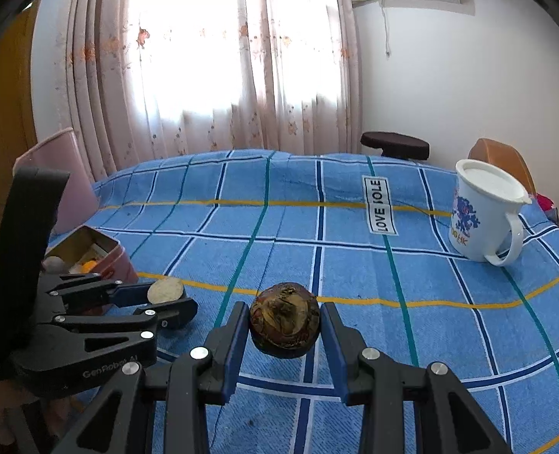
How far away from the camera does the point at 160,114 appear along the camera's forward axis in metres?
0.952

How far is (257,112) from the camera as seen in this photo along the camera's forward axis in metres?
1.305

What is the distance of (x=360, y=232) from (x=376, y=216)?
0.044 m

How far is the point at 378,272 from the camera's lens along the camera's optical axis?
0.207 meters

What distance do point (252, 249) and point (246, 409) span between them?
16.7 centimetres

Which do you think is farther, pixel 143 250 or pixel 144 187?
pixel 144 187

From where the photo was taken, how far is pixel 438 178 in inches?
11.24

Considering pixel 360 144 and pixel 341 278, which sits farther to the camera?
pixel 360 144

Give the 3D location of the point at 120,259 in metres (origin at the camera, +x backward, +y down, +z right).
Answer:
(-0.201, 0.029, -0.164)

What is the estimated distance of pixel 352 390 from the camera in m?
0.059

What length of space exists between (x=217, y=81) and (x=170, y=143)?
451mm

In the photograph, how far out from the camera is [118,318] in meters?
0.106

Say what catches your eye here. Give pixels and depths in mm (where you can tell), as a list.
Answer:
- handle [517, 240]
- blue checked cloth [357, 275]: 206 mm

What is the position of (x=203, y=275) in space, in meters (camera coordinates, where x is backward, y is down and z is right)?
(-0.223, 0.047, -0.076)

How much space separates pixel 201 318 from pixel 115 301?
7.5cm

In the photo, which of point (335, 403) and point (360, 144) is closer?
point (335, 403)

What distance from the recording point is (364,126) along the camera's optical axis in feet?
7.317

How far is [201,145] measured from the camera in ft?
3.953
